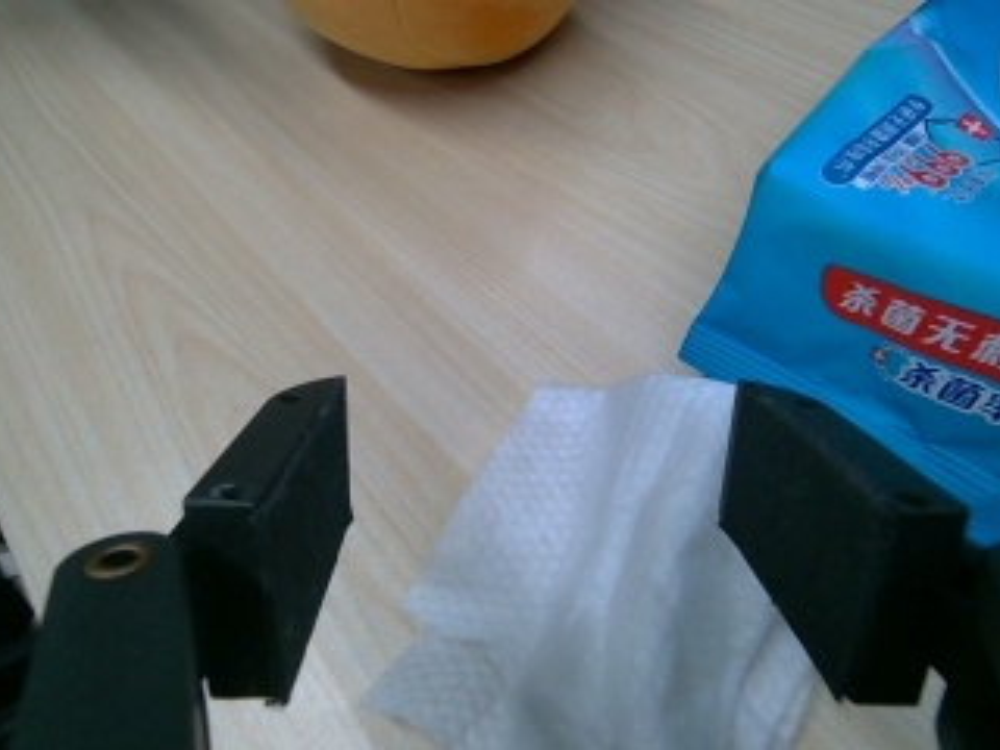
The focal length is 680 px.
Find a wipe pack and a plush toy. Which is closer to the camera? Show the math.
Wipe pack: at (926, 295), depth ≈ 12.0 cm
Plush toy: at (429, 35), depth ≈ 23.1 cm
Comparison: 12.0 < 23.1
Closer: wipe pack
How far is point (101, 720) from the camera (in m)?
0.048
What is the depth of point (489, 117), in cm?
25.7
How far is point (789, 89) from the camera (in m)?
0.243
